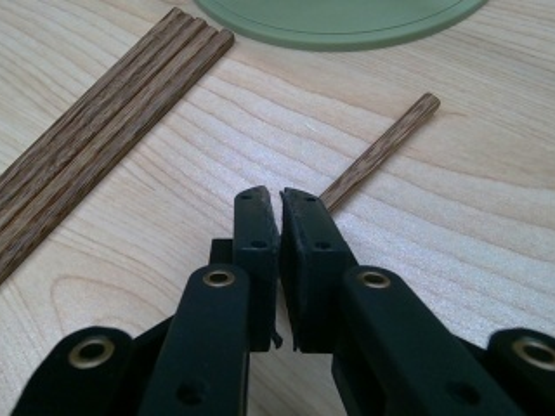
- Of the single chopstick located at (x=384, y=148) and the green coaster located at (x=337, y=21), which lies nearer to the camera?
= single chopstick
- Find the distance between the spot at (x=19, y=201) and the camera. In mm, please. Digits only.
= 124
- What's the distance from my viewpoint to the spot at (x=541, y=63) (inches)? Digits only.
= 6.0
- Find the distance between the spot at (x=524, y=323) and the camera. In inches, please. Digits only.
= 4.2
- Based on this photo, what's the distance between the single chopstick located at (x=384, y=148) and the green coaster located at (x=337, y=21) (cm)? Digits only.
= 6.5
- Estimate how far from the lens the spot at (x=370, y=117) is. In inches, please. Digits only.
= 5.6
